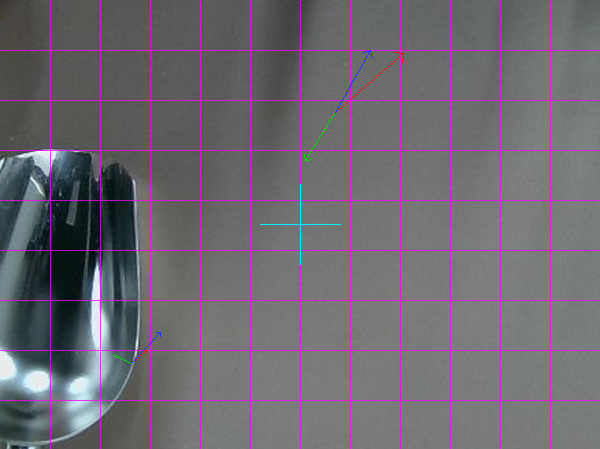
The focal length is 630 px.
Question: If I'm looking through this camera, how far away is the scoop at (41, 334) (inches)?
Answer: 12.1 inches.

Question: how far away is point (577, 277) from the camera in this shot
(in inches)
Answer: 13.6 inches.

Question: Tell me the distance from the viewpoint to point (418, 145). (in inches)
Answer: 13.5 inches.

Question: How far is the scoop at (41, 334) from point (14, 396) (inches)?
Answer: 1.3 inches.

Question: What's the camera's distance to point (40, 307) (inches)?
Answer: 12.1 inches.

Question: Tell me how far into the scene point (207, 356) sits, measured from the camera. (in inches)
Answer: 13.2 inches.

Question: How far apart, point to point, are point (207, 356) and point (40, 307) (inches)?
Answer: 3.5 inches.

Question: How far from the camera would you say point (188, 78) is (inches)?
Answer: 13.3 inches.

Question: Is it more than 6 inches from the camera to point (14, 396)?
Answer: Yes.

